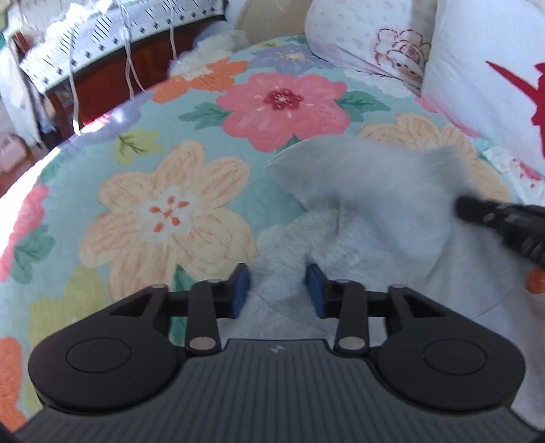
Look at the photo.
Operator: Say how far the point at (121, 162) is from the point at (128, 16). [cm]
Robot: Roughly 73.2 centimeters
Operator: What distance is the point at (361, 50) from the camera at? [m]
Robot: Roughly 0.340 meters
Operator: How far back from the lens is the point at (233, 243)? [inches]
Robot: Roughly 6.6 inches
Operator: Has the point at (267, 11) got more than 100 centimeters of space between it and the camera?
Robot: No
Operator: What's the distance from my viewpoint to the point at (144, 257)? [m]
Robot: Roughly 0.160 meters
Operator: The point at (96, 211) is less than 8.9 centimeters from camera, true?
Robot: No
